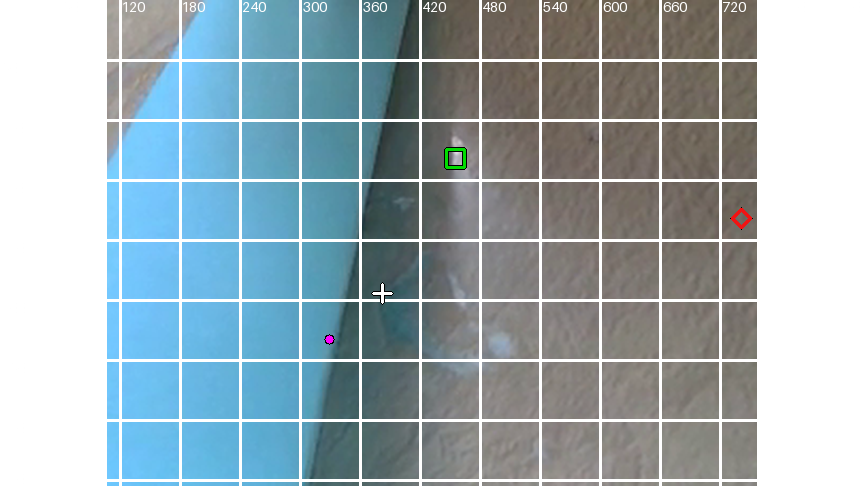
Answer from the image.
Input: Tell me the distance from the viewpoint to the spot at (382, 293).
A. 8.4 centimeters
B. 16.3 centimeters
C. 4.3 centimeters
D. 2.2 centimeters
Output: A
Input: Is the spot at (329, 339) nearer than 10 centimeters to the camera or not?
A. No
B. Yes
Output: B
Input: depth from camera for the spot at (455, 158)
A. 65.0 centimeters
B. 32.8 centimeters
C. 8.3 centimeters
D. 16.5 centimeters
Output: C
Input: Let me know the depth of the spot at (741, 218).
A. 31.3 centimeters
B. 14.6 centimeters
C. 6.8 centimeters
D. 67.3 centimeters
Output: C
